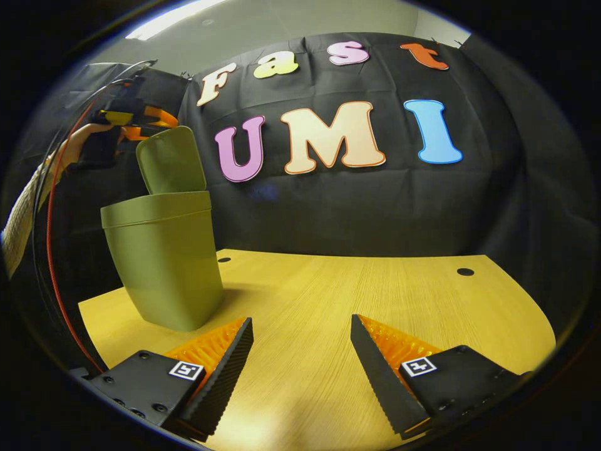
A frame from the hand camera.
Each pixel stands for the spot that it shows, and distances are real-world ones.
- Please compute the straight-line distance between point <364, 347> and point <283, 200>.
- Approximately 73.2 centimetres.
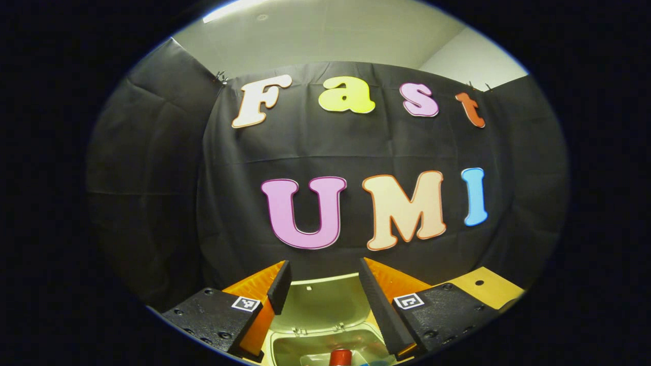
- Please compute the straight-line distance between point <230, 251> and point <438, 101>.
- Approximately 113.4 centimetres.
